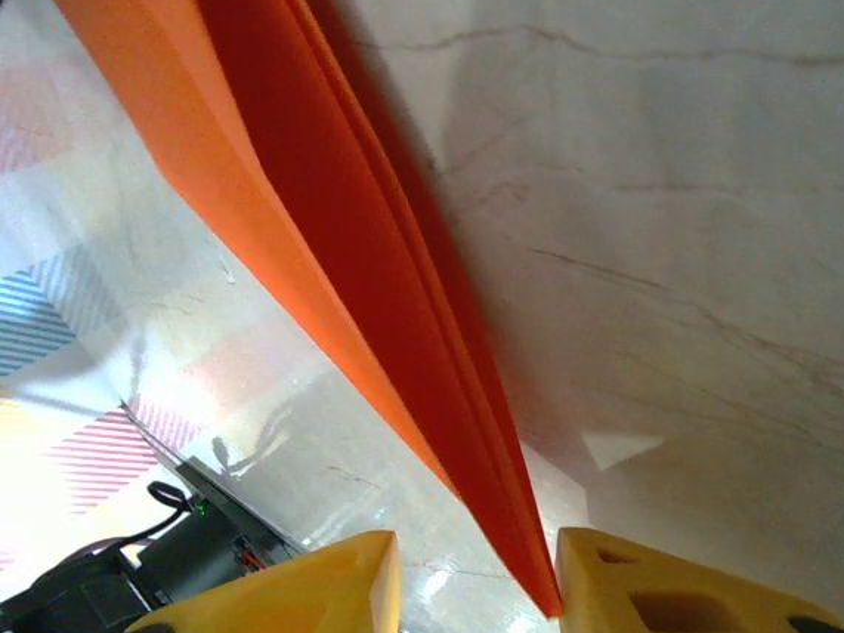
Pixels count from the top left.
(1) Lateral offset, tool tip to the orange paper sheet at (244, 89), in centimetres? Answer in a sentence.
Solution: Relative to the jaws, the side-to-side position of the orange paper sheet at (244, 89) is 3.0 centimetres to the left.
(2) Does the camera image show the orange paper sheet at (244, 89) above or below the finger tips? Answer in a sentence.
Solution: The orange paper sheet at (244, 89) appears above the finger tips in the camera image.
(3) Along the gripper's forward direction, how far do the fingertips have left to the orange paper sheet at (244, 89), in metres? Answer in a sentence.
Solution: Projected onto the approach axis, the distance from the fingertips to the orange paper sheet at (244, 89) comes to 0.014 metres.
